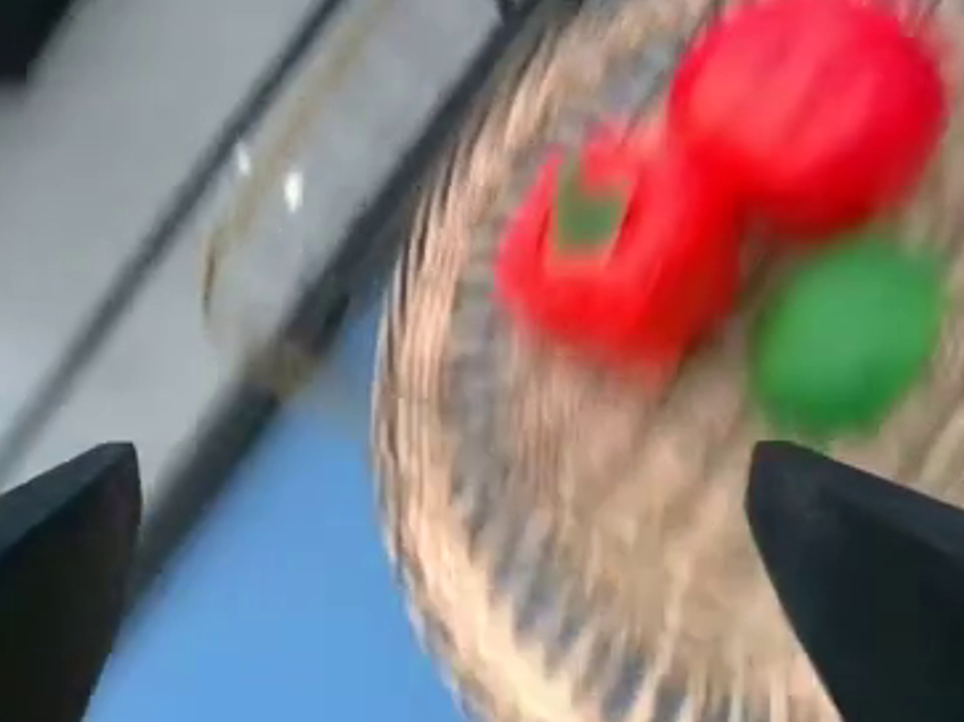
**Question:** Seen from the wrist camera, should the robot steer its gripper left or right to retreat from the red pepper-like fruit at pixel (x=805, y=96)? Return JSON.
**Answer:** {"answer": "left"}

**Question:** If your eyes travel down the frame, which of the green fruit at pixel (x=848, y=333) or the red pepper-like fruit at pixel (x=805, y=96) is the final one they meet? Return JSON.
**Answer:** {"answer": "the green fruit"}

